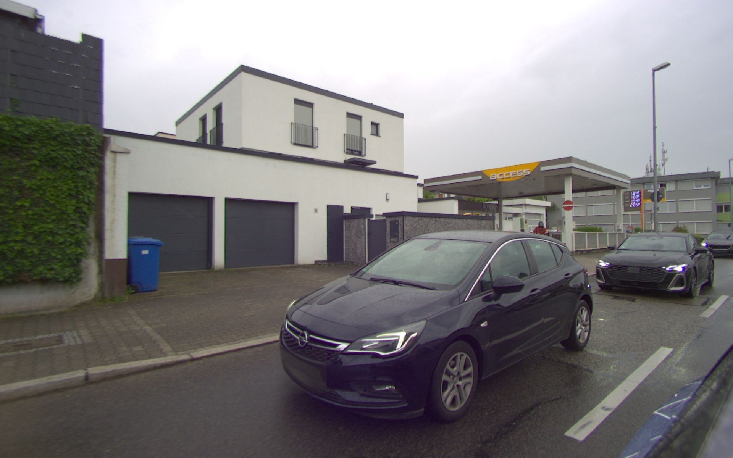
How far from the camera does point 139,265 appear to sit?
25.2 feet

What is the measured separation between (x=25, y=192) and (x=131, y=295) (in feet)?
7.69

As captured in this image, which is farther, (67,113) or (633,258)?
(633,258)

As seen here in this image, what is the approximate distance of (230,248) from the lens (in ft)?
38.6

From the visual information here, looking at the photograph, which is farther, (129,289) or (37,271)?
(129,289)

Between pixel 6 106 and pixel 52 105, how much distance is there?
2.02 ft

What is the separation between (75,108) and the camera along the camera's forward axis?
22.8 ft

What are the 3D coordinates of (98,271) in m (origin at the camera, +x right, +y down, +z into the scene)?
(-4.75, 0.81, 6.85)

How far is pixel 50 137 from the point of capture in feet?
20.4

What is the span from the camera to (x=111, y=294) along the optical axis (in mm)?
6957

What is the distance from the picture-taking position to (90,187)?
21.9ft

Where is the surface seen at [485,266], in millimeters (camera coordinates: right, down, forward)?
(1455, 475, 4443)

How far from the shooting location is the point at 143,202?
33.7ft

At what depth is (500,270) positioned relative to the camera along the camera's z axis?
170 inches

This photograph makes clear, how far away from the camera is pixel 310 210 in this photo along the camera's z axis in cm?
1341

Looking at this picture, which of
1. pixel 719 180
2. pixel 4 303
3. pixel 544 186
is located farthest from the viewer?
pixel 719 180

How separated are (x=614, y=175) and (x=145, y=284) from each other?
90.2 feet

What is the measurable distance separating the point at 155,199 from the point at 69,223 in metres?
4.23

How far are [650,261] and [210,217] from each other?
37.3 ft

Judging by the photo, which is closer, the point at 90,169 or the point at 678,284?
the point at 90,169

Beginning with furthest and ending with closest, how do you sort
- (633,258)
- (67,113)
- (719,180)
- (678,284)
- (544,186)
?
(719,180)
(544,186)
(633,258)
(678,284)
(67,113)

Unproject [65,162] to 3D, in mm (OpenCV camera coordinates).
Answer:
(-4938, -1008, 6326)

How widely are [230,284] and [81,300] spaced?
278cm
